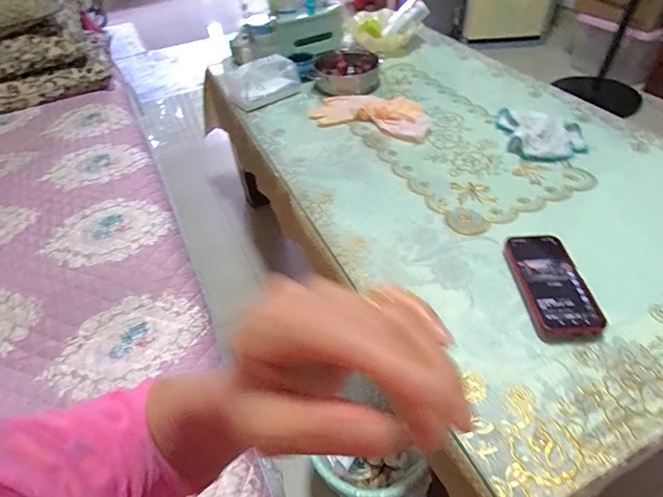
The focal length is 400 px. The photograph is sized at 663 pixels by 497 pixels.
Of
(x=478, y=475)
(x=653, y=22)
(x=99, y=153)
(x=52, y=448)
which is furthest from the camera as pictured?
(x=653, y=22)

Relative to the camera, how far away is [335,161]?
801 mm

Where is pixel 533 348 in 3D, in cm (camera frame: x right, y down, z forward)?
(24.8, 12.3, 49.6)

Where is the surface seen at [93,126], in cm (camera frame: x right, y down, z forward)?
(-69.1, -35.4, 117.3)

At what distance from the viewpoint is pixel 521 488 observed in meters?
0.39

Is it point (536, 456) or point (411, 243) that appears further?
point (411, 243)

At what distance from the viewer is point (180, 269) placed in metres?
0.77

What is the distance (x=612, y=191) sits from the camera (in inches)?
27.27

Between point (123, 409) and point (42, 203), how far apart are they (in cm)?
81.7

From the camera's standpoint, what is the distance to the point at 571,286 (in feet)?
1.75

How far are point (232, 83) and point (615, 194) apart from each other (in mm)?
829

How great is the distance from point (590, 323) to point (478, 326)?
130 mm

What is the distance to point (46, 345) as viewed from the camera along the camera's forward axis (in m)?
0.66

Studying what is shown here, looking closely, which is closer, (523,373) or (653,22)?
(523,373)

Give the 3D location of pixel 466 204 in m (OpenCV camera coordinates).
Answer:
(0.231, -0.076, 0.690)

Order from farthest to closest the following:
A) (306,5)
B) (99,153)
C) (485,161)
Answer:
1. (306,5)
2. (99,153)
3. (485,161)

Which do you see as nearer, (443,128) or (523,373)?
(523,373)

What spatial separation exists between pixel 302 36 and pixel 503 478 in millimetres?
1142

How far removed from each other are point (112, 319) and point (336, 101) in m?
0.67

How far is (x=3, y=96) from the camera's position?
122.0 centimetres

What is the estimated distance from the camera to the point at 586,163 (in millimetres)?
750

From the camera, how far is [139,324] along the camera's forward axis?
0.69m

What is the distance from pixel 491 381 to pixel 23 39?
1.52 metres
